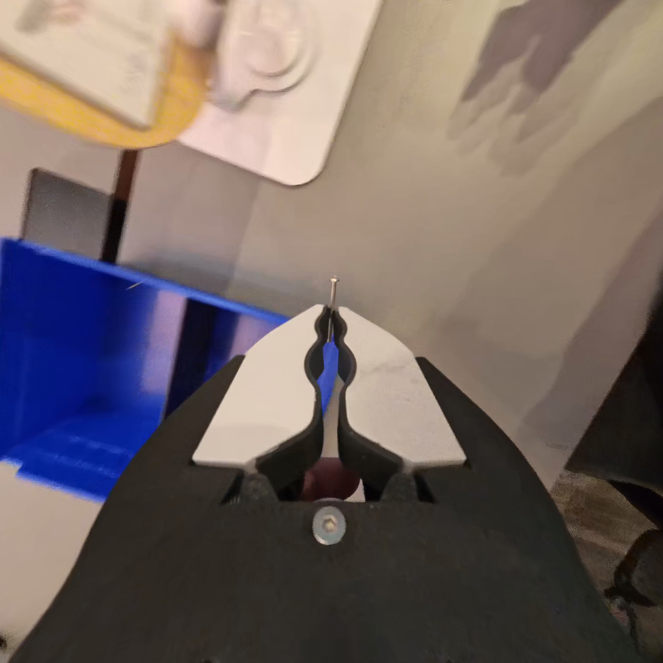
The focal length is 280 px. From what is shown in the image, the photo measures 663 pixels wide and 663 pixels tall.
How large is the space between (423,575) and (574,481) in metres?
1.47

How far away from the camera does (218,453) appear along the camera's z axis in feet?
0.21

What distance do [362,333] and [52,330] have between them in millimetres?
331

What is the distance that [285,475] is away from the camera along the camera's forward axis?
6.9cm

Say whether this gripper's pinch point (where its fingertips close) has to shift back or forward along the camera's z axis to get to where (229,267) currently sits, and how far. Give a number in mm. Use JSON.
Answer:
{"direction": "forward", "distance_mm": 174}

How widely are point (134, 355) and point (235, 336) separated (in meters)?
0.13

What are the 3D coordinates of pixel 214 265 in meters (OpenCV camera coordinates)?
(-0.133, -0.076, 0.317)

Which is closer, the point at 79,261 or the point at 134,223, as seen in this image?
the point at 79,261

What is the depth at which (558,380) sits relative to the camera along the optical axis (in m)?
0.32

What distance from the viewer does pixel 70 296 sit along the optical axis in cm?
28.2

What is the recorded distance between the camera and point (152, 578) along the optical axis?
43 millimetres

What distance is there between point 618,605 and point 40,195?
213.4 cm

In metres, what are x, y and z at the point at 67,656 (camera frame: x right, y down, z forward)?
(-0.034, 0.042, 0.036)

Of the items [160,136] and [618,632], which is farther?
[160,136]

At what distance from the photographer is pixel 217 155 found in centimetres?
29.3

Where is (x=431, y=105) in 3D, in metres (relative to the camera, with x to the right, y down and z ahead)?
(0.099, -0.225, 0.277)

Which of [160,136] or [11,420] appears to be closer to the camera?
[160,136]

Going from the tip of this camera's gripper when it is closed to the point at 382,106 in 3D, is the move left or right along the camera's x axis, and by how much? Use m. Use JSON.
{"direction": "right", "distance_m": 0.051}

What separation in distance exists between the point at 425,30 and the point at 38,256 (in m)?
0.41

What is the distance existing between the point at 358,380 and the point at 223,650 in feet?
0.20

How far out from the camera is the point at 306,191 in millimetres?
298

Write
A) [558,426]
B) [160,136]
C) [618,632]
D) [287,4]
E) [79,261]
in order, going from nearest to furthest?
[618,632] → [160,136] → [79,261] → [287,4] → [558,426]

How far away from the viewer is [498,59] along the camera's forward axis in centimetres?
26.7

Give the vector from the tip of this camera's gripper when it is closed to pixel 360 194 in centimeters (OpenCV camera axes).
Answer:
(3.1, -13.6, 15.3)

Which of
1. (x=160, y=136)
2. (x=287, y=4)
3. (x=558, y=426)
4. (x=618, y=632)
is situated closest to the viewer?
(x=618, y=632)

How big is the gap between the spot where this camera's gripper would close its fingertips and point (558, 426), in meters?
0.35

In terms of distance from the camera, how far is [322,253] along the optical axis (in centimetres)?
30.9
